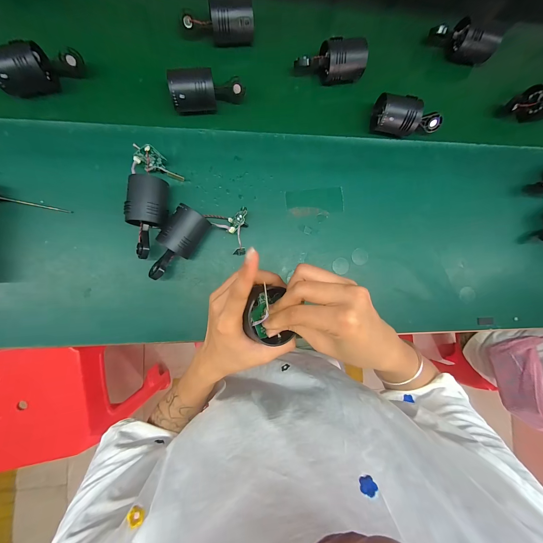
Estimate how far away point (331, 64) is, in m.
0.398
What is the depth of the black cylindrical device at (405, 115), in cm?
42.8
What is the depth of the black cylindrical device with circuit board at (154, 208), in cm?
37.3
